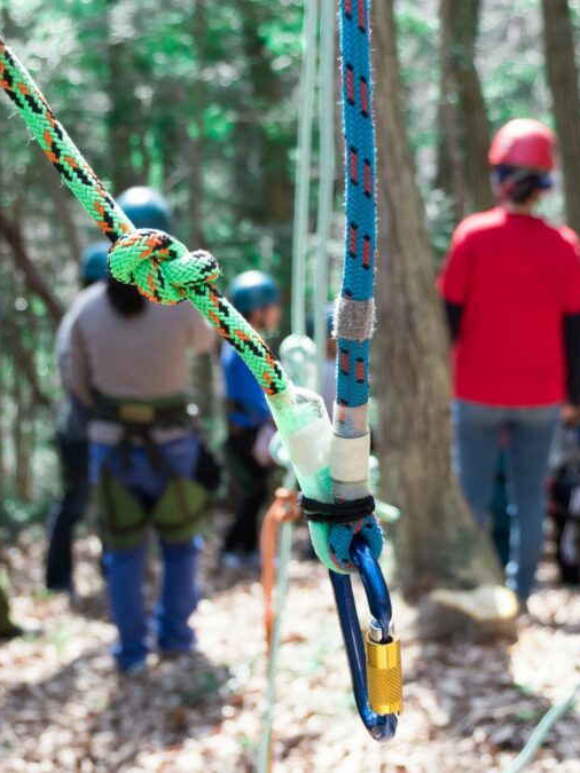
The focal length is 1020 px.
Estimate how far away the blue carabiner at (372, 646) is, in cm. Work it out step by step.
Edges: (353, 540), (392, 738)
Physical size ~ 31.6 cm
Size in the image = sqrt((392 - 353)**2 + (738 - 540)**2) = 202 px
Distance from the camera = focal length * physical size / size in the image = 1020 * 31.6 / 202 = 159.6 cm
